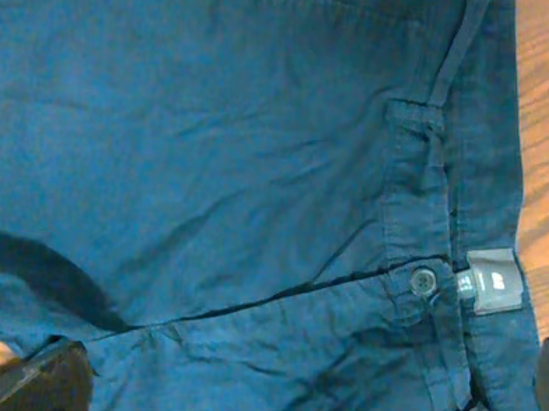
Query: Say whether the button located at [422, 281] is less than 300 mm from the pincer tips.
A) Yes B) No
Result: A) Yes
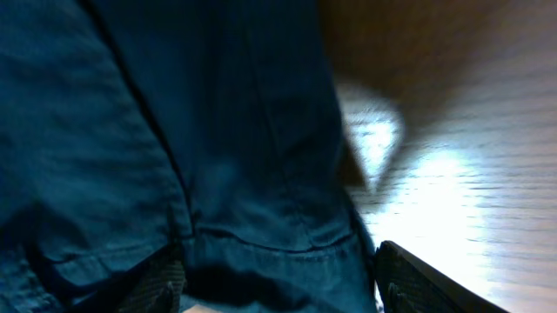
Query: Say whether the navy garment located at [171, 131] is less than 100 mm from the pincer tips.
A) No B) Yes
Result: B) Yes
